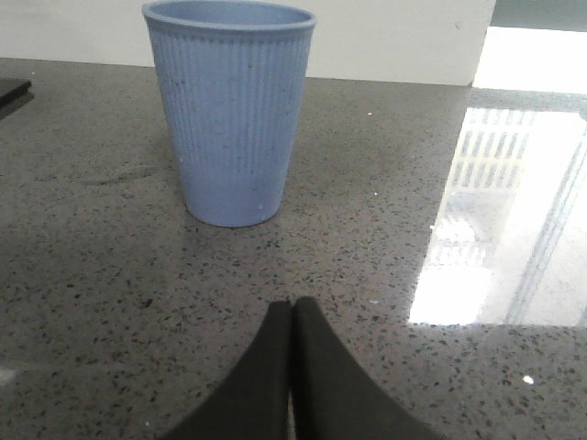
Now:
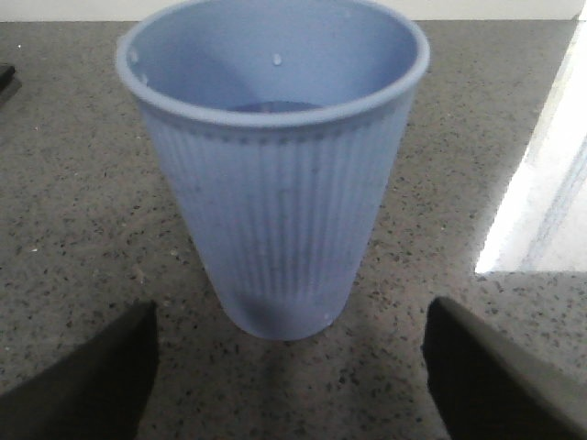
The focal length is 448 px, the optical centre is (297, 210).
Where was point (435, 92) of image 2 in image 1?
[357, 117]
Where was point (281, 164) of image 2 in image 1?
[230, 56]
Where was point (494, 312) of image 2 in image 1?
[376, 220]
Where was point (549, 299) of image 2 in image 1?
[414, 217]
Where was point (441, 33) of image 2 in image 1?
[368, 87]
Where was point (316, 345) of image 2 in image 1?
[253, 230]
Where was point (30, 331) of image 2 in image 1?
[46, 216]
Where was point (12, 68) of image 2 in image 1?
[29, 82]
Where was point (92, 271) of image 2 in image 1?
[92, 191]
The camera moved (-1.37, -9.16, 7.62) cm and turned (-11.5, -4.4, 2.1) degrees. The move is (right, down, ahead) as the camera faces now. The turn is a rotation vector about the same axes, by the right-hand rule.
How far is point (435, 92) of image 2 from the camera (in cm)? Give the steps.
Same point in image 1: (357, 117)
Lens distortion: small
Without the rotation = (357, 117) rotated by (11.5, 4.4, -2.1) degrees = (392, 13)
Shift in y = 13 − 92 = -79 px
Pixels from centre = 13 − 210 = -197 px
Depth = (focal length × move down − pixels from centre × move ahead) ÷ shift = (448 × (-9.16) − (-197) × 7.62) ÷ (-79) = (-4103.68 − (-1501.14)) ÷ (-79) = -2602.54 ÷ (-79) = 32.9 cm
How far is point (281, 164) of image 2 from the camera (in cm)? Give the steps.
Same point in image 1: (230, 56)
Lens distortion: small
Without the rotation = (230, 56) rotated by (11.5, 4.4, -2.1) degrees = (252, -49)
Shift in y = -49 − 164 = -213 px
Pixels from centre = -49 − 210 = -259 px
Depth = (focal length × move down − pixels from centre × move ahead) ÷ shift = (448 × (-9.16) − (-259) × 7.62) ÷ (-213) = (-4103.68 − (-1973.58)) ÷ (-213) = -2130.1 ÷ (-213) = 10.0 cm
